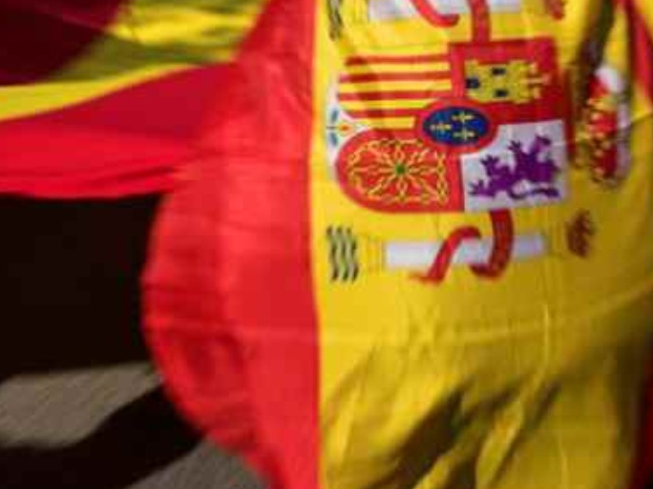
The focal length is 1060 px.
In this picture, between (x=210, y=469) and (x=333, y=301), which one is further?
(x=210, y=469)

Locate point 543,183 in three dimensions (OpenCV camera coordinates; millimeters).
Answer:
(382, -108, 1841)

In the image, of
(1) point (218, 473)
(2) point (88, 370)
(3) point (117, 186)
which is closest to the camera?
(3) point (117, 186)

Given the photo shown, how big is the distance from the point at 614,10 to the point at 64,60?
5.94 feet

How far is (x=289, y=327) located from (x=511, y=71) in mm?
599

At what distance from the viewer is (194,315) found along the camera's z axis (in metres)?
2.05

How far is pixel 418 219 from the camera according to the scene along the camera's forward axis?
71.6 inches

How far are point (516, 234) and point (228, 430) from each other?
68cm

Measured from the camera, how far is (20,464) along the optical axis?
9.20 feet

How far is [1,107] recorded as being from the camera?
8.16 feet

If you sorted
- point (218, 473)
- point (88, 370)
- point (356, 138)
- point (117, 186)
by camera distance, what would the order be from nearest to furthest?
point (356, 138) → point (117, 186) → point (218, 473) → point (88, 370)

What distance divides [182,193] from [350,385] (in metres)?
0.54

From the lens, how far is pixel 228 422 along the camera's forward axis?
205cm

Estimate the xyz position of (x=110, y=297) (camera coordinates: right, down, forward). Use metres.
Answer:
(-0.78, 0.19, 3.90)

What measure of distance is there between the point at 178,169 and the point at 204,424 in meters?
0.54

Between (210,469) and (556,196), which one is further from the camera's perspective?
(210,469)

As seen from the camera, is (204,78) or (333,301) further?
(204,78)

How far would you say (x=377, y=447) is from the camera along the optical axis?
1826 millimetres

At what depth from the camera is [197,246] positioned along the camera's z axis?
2049 mm

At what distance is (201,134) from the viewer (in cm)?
217

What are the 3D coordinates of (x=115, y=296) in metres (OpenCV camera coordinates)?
(-0.77, 0.19, 3.91)

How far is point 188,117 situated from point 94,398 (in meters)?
1.12

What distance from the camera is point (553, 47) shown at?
72.0 inches
